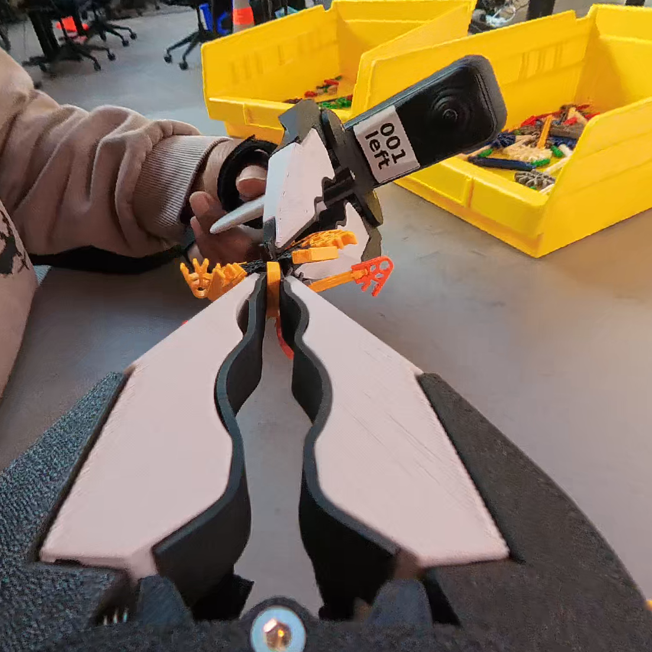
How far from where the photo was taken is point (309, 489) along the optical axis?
0.239 ft

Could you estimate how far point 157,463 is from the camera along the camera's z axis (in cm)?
7.4

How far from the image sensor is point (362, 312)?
12.81 inches

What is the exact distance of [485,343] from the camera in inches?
11.82

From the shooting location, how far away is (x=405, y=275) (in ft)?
1.173

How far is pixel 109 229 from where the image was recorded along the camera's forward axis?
34.1 cm

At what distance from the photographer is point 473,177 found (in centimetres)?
35.8

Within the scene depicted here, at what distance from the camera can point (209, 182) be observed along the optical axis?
0.304m

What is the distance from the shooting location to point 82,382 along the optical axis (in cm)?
28.1
